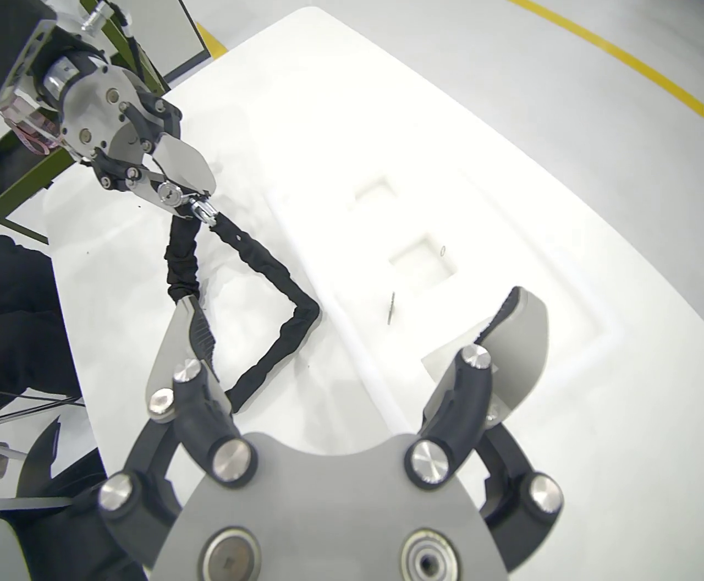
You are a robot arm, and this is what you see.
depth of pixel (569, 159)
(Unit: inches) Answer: Approximately 37.7 in.
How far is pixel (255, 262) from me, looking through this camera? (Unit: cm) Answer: Approximately 25.0 cm.
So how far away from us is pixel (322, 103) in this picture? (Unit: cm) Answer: Approximately 36.6 cm.
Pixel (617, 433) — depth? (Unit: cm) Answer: Approximately 20.9 cm.
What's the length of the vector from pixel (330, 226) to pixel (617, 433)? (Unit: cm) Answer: Approximately 32.5 cm.
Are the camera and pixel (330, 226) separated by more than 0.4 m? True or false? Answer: False.
